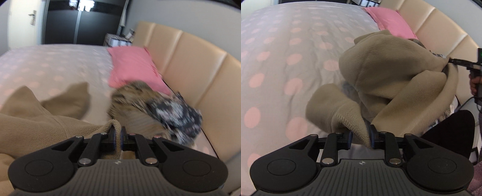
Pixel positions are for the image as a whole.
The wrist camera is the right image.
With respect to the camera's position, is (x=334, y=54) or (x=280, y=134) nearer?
(x=280, y=134)

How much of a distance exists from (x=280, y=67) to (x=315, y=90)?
7.58 inches

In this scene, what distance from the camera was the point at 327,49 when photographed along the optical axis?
504 millimetres

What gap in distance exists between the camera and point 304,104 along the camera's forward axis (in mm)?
330

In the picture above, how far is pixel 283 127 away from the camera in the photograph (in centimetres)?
26.8

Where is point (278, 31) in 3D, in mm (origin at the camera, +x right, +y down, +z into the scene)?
(-513, -415, 473)

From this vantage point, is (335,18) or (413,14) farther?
(413,14)

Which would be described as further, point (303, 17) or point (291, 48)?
point (303, 17)

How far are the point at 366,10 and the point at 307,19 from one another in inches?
32.99

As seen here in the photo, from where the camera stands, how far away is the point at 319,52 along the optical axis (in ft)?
1.557

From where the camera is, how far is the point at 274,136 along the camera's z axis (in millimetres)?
244

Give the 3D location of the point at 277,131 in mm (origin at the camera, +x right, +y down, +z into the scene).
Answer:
(-243, 95, 254)

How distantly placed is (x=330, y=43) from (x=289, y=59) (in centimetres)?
24.2

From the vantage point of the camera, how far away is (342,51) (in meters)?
0.530

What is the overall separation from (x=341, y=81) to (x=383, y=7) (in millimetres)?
1230

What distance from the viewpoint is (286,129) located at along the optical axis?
0.268m

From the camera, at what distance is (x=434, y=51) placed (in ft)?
3.131
